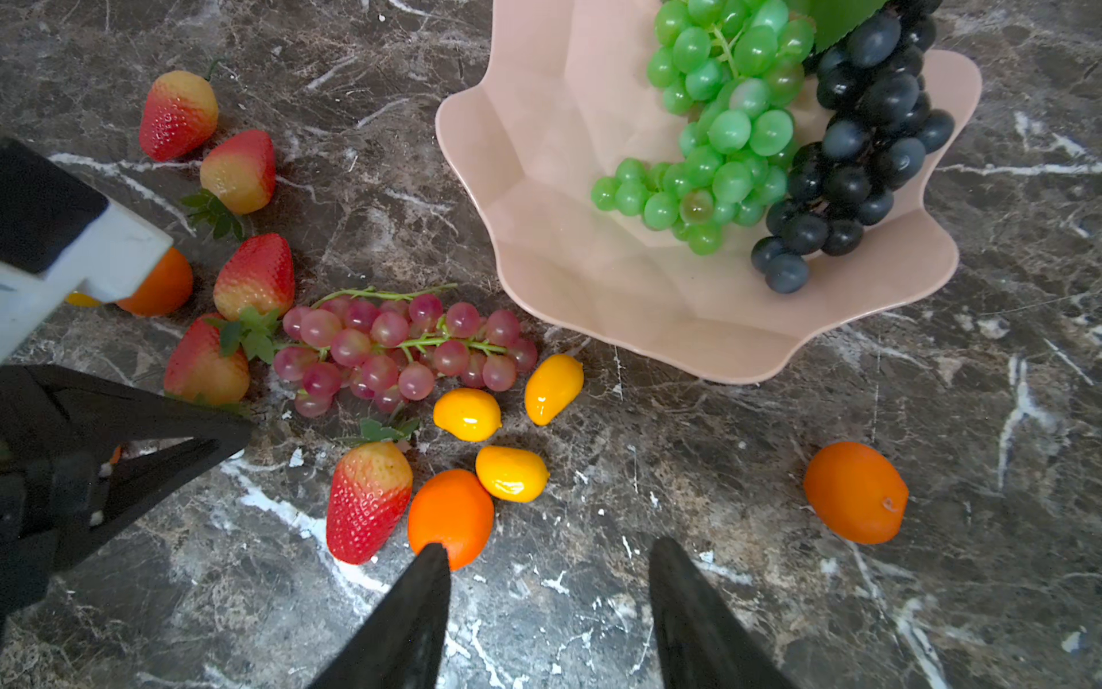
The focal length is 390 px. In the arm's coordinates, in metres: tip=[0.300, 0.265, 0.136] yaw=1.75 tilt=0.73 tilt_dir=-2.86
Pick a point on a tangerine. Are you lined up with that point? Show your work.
Tangerine: pixel (855, 486)
Going straight down, the gripper lands at: (565, 499)
Gap right in the image ≈ 0.137 m
Gap up in the image ≈ 0.010 m
Image right, in the arm's axes = (cos(yaw), sin(yaw)) = (cos(1.75), sin(1.75)) = (-0.178, 0.984)
Image up, in the arm's axes = (-sin(yaw), cos(yaw)) = (-0.984, -0.178)
Move = gap right · image right + gap up · image up = 0.137 · (-0.178, 0.984) + 0.010 · (-0.984, -0.178) = (-0.034, 0.133) m
Goal = tip + move = (0.300, 0.265) + (-0.034, 0.133) = (0.266, 0.398) m
Distance to move = √((-0.034)² + 0.133²) = 0.137 m
Lined up (within 0.02 m)? 0.137 ≥ 0.02, so no
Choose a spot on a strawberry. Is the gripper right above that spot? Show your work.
Strawberry: pixel (373, 477)
Going straight down, the gripper lands at: (565, 499)
Gap right in the image ≈ -0.095 m
Gap up in the image ≈ 0.013 m
Image right, in the arm's axes = (cos(yaw), sin(yaw)) = (cos(1.75), sin(1.75)) = (-0.178, 0.984)
Image up, in the arm's axes = (-sin(yaw), cos(yaw)) = (-0.984, -0.178)
Move = gap right · image right + gap up · image up = -0.095 · (-0.178, 0.984) + 0.013 · (-0.984, -0.178) = (0.004, -0.096) m
Goal = tip + move = (0.300, 0.265) + (0.004, -0.096) = (0.304, 0.169) m
Distance to move = √(0.004² + (-0.096)²) = 0.096 m
Lined up (within 0.02 m)? 0.096 ≥ 0.02, so no
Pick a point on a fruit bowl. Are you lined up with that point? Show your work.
Fruit bowl: pixel (564, 111)
Going straight down, the gripper lands at: (565, 499)
Gap right in the image ≈ 0.003 m
Gap up in the image ≈ 0.217 m
Image right, in the arm's axes = (cos(yaw), sin(yaw)) = (cos(1.75), sin(1.75)) = (-0.178, 0.984)
Image up, in the arm's axes = (-sin(yaw), cos(yaw)) = (-0.984, -0.178)
Move = gap right · image right + gap up · image up = 0.003 · (-0.178, 0.984) + 0.217 · (-0.984, -0.178) = (-0.214, -0.036) m
Goal = tip + move = (0.300, 0.265) + (-0.214, -0.036) = (0.086, 0.229) m
Distance to move = √((-0.214)² + (-0.036)²) = 0.217 m
Lined up (within 0.02 m)? 0.217 ≥ 0.02, so no
